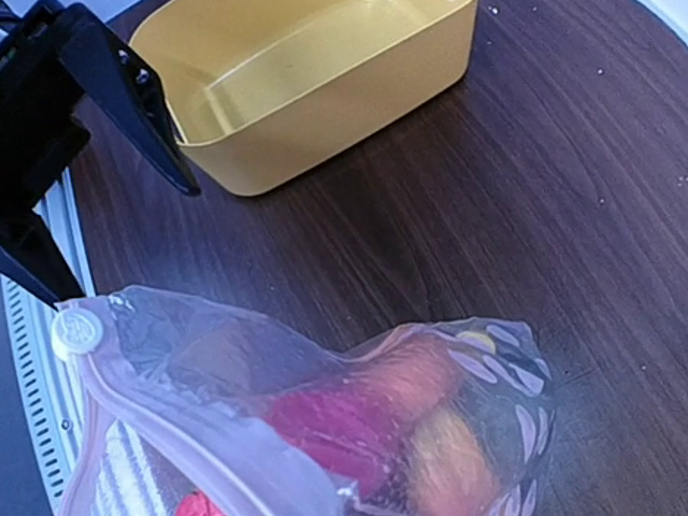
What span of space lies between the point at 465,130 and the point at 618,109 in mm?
163

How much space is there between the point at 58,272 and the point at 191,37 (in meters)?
0.38

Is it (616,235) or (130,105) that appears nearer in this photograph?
(130,105)

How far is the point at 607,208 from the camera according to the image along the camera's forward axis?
0.40 meters

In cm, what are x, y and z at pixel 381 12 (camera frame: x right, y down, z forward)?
(4.6, -27.9, 52.2)

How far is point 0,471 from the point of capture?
1.336 feet

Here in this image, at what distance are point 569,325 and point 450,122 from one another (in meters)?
0.22

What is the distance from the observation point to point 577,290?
0.38 m

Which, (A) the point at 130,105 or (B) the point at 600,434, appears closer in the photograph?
(A) the point at 130,105

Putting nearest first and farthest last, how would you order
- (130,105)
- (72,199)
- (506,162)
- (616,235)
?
(130,105), (616,235), (506,162), (72,199)

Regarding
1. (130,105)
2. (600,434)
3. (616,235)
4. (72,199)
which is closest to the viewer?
(130,105)

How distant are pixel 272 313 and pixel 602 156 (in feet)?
1.10

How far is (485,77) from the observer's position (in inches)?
18.53

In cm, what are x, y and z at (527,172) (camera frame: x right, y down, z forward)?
(16.6, -7.6, 42.6)

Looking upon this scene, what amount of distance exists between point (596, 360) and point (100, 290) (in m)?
0.46

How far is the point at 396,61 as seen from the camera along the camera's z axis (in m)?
0.37

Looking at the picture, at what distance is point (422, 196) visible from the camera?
1.429 feet

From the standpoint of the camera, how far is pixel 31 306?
0.47m

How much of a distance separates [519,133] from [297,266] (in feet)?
0.79

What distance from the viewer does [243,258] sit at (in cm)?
44.5

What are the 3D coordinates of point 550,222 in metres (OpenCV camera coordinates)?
(0.179, -0.030, 0.406)

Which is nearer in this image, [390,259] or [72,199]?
[390,259]

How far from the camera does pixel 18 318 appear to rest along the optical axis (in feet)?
1.54
